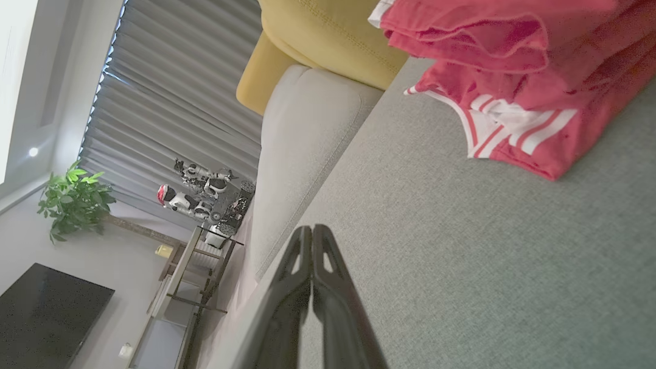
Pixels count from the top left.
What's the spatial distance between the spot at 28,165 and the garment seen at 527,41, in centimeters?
468.0
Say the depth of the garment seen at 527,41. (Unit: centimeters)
12.7
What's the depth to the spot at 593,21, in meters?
0.114
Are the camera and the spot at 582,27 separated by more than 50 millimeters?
yep
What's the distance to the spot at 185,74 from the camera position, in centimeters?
348.9
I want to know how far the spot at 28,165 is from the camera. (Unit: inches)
125.3
